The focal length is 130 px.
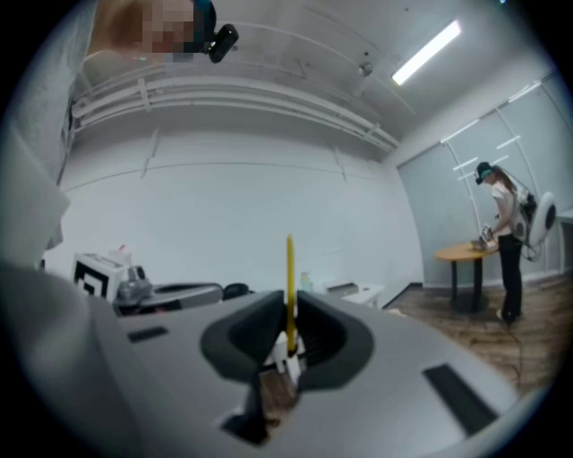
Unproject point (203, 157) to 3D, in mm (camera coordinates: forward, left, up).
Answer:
(1206, 918, 720)

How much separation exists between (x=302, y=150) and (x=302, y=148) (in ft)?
0.110

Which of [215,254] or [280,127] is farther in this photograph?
[280,127]

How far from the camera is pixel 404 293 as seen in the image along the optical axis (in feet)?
5.855

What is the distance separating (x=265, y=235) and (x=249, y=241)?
0.525 feet

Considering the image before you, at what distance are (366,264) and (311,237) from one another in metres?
0.917

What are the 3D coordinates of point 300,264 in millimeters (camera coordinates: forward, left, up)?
(1316, -108, -395)

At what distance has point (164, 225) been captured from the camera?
942mm

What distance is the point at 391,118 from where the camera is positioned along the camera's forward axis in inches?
75.94

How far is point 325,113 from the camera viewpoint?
1398mm

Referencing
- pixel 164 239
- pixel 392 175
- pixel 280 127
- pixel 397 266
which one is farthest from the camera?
pixel 392 175

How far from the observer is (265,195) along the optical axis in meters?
1.349

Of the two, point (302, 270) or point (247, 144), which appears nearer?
point (302, 270)

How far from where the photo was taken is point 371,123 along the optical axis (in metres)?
1.536

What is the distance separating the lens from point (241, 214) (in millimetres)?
1220

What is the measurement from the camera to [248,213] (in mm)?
1248

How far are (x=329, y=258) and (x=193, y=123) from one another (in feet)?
7.740
